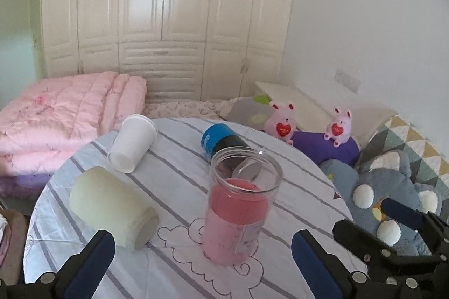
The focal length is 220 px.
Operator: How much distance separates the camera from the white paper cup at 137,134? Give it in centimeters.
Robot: That's 36 cm.
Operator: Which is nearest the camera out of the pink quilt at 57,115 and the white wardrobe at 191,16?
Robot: Should be the pink quilt.
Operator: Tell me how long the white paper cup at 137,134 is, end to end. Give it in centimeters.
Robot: It's about 11 cm long.
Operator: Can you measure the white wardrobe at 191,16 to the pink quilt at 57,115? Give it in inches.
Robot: The distance is about 56 in.
